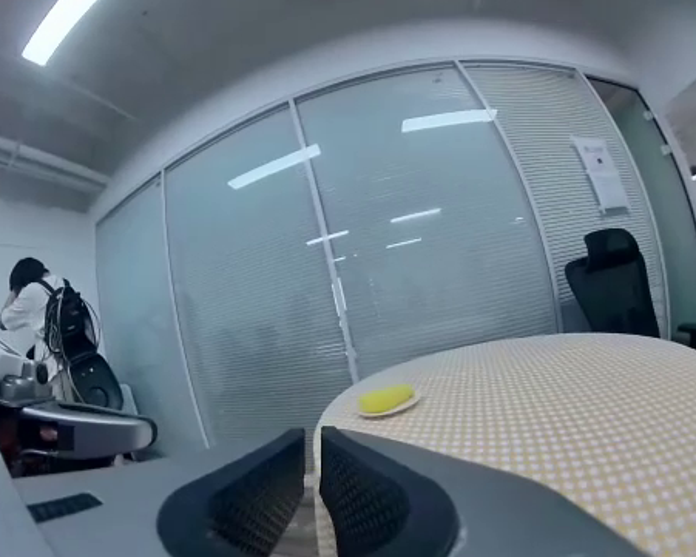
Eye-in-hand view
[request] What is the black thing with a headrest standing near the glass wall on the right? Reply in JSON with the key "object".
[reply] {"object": "office chair"}
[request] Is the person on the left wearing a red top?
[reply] No, the person's top is white.
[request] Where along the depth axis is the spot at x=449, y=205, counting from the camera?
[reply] ~1.14 m
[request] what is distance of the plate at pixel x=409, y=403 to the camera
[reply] ~0.52 m
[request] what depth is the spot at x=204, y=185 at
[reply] ~1.34 m
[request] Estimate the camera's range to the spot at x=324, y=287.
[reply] ~1.17 m
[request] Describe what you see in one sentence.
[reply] Your gripper is in front of a table with a checked cloth and a yellow item on a small plate, in a room with glass partition walls, an office chair on the right and a person standing on the left.
